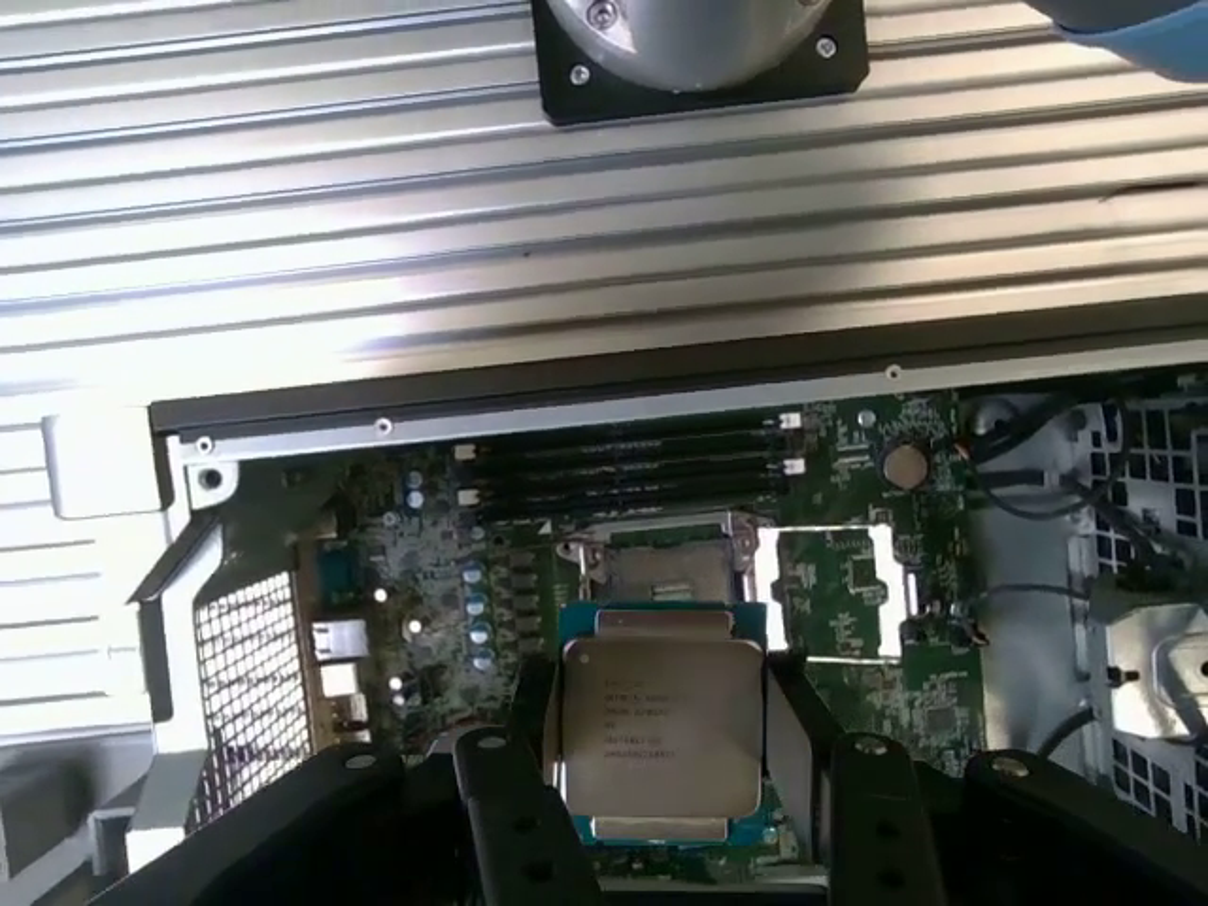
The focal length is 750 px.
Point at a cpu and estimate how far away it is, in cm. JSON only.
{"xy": [659, 725], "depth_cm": 15.7}
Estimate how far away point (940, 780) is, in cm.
11.5
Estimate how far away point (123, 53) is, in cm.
37.1
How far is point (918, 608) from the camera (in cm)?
31.5
